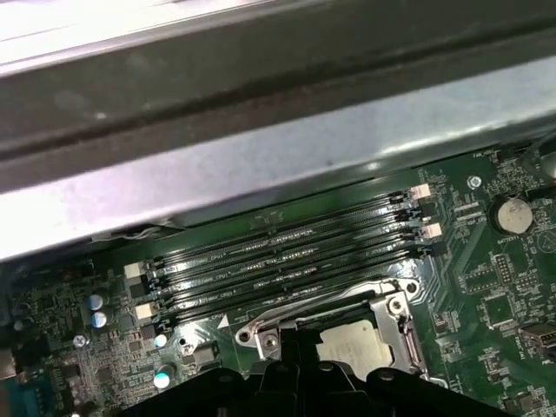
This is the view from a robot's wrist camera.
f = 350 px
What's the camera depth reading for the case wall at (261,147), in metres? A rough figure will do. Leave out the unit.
0.04
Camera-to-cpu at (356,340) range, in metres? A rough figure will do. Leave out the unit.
0.18
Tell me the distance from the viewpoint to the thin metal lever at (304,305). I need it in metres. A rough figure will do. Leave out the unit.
0.18
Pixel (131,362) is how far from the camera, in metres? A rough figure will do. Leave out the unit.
0.18
